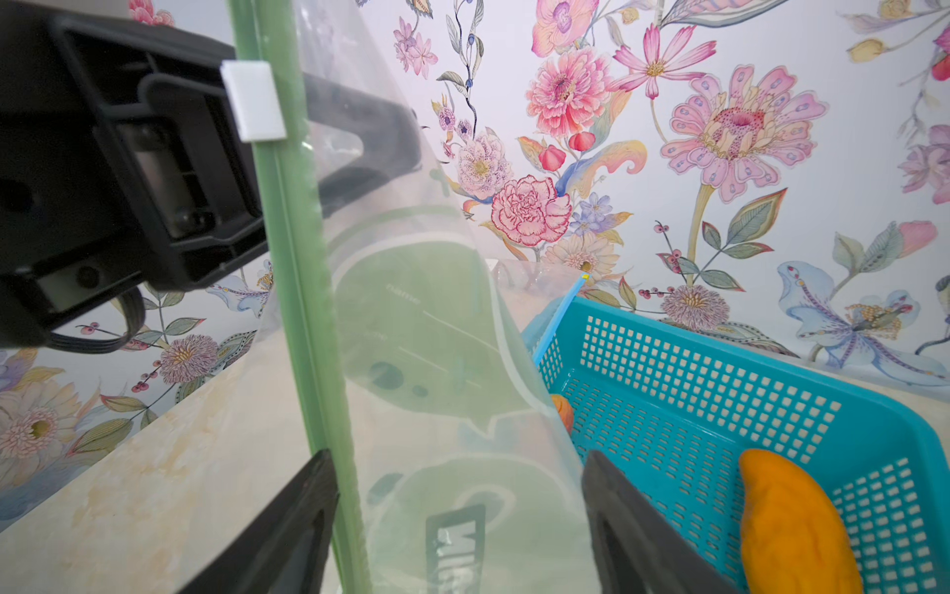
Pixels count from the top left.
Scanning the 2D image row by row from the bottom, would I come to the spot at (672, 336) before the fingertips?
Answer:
No.
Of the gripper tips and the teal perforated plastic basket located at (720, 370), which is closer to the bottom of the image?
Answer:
The gripper tips.
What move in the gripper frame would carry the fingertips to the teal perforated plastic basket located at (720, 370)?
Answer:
29.5 cm right / 16.7 cm down / 24.3 cm forward.
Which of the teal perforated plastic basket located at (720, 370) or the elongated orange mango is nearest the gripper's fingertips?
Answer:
The elongated orange mango.
